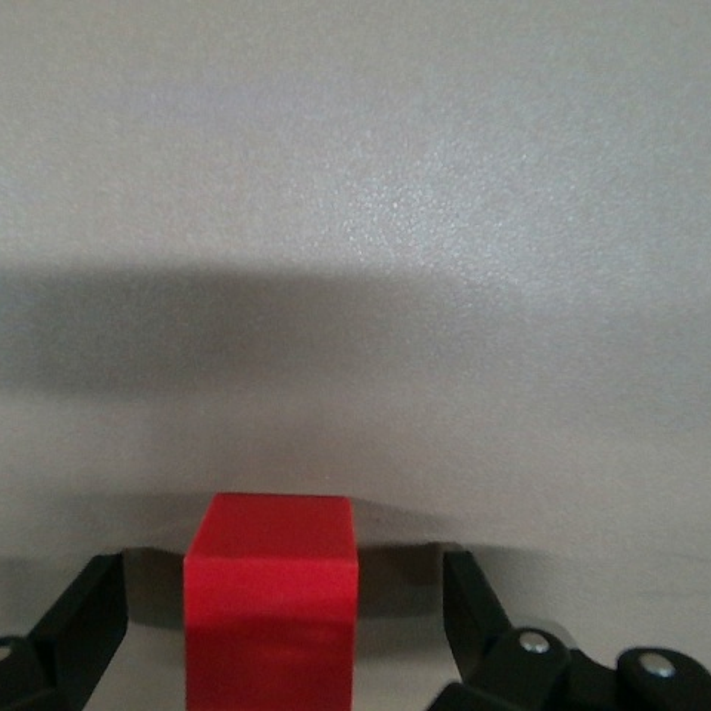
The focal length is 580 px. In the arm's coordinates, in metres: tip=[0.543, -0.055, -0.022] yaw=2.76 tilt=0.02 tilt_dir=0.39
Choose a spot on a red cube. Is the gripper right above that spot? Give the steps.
Red cube: at (271, 602)
Spot straight below the gripper: (284, 566)
Offset right in the picture ≈ 0.001 m
Offset up in the picture ≈ 0.017 m, after correcting for the viewing angle (in raw pixels, the point is below the landing spot)
Picture right, in the arm's axes = (cos(yaw), sin(yaw)) = (cos(2.76), sin(2.76)) = (-0.928, 0.372)
Picture up, in the arm's axes = (-sin(yaw), cos(yaw)) = (-0.372, -0.928)
Move = offset right × picture right + offset up × picture up = 0.001 × (-0.928, 0.372) + 0.017 × (-0.372, -0.928) = (-0.007, -0.015) m
Goal = tip + move = (0.543, -0.055) + (-0.007, -0.015) = (0.536, -0.070) m
Length of the move = √((-0.007)² + (-0.015)²) = 0.017 m
Lined up (within 0.02 m)? 0.017 < 0.02, so yes
